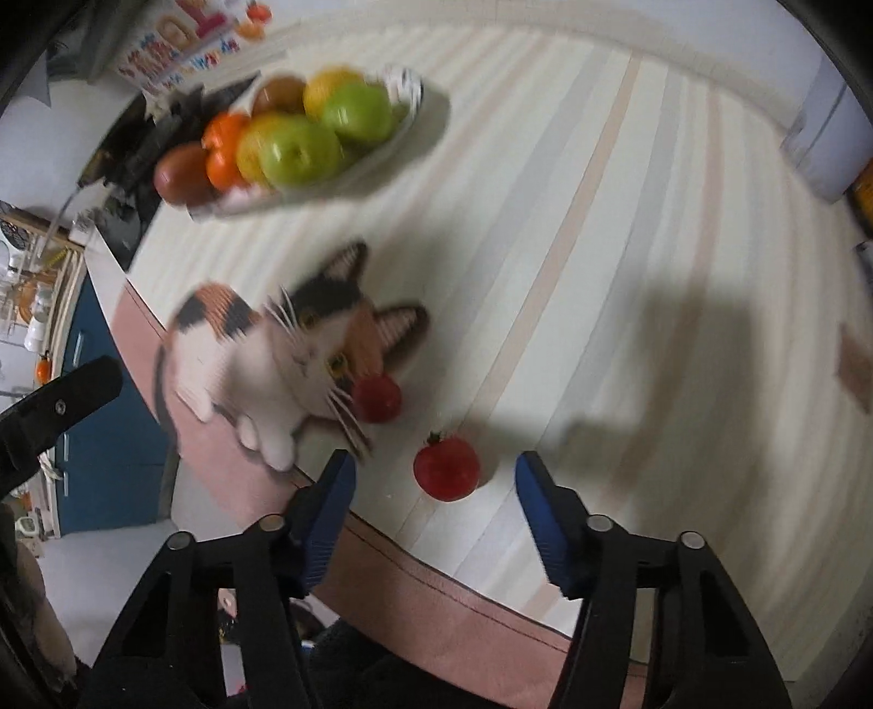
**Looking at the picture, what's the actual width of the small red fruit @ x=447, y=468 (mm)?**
33 millimeters

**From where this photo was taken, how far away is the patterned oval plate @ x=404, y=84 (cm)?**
21 centimeters

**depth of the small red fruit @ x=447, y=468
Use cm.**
15 centimeters

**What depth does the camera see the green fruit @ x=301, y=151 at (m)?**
0.17 meters

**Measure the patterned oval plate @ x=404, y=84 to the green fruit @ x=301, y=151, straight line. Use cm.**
13 centimeters

